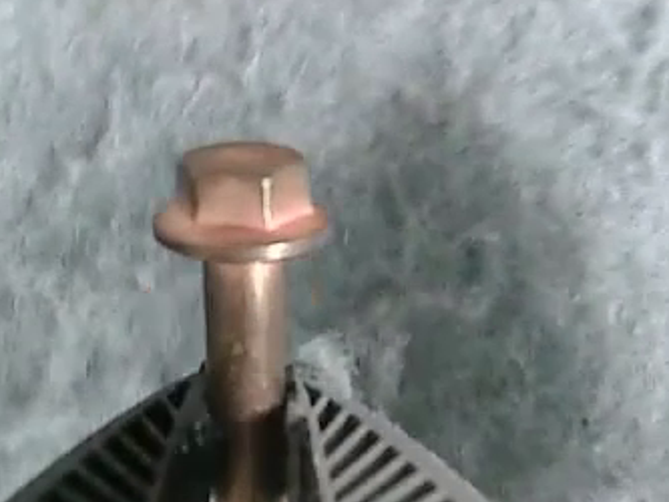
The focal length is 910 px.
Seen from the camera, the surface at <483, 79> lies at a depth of 25.2 centimetres.
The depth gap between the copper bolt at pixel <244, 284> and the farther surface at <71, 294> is 10.9 centimetres.
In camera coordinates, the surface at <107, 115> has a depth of 23.4 centimetres.
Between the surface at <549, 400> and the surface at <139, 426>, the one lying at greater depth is the surface at <549, 400>.
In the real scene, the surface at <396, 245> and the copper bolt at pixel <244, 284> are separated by 12.7 centimetres, point to point.
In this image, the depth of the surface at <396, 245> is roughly 23.8 centimetres.
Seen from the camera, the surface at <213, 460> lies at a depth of 12.2 centimetres.
